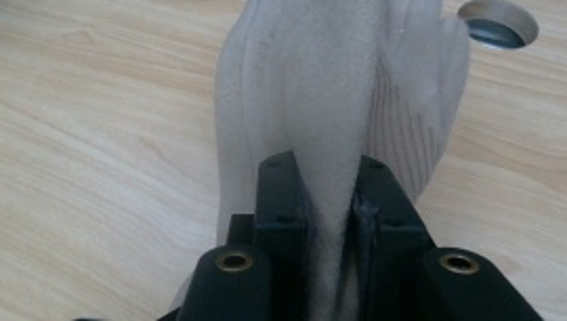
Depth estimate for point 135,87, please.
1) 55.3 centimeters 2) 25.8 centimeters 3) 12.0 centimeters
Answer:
2) 25.8 centimeters
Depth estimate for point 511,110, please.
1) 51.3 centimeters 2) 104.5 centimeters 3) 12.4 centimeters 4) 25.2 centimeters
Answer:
4) 25.2 centimeters
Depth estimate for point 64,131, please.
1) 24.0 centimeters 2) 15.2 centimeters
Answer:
1) 24.0 centimeters
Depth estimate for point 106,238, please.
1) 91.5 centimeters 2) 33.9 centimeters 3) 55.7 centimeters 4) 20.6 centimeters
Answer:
4) 20.6 centimeters
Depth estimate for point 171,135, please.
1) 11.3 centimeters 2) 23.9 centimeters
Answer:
2) 23.9 centimeters
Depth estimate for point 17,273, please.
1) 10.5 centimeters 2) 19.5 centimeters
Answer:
2) 19.5 centimeters
